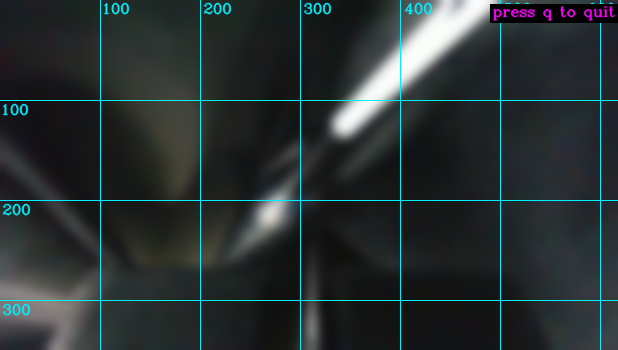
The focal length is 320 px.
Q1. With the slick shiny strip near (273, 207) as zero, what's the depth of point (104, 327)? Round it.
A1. -11 cm

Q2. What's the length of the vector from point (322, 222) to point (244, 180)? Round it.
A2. 4 cm

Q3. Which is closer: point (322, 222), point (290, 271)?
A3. point (290, 271)

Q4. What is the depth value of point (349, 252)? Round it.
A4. 9 cm

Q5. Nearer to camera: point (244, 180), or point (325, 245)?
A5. point (325, 245)

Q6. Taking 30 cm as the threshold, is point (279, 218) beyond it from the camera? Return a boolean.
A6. false

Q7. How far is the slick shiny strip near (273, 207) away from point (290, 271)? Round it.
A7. 6 cm

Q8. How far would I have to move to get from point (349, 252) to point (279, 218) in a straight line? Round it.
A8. 5 cm

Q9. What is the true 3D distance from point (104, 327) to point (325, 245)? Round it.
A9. 7 cm

